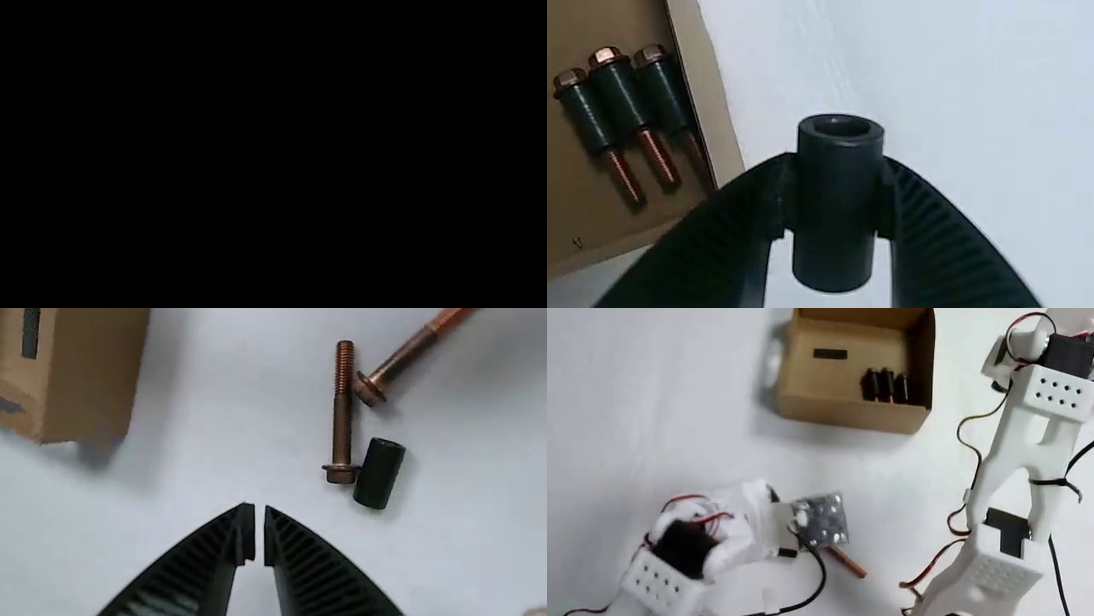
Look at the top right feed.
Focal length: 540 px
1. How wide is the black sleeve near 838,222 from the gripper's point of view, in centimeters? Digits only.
2.1
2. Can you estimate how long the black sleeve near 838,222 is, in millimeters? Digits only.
44
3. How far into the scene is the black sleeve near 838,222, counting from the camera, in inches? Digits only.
5.0
